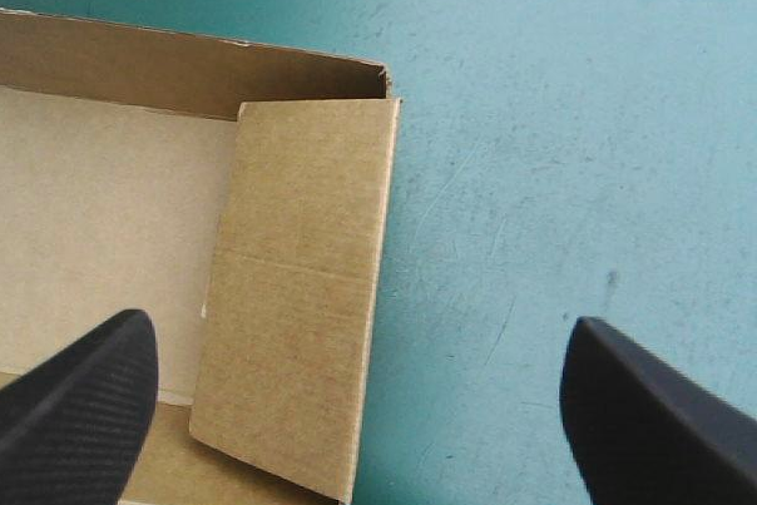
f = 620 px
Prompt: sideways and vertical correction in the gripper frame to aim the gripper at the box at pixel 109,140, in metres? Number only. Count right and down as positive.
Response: (-0.164, 0.039)

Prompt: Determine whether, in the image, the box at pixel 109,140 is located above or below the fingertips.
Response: above

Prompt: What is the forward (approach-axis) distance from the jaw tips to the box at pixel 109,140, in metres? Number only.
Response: 0.293

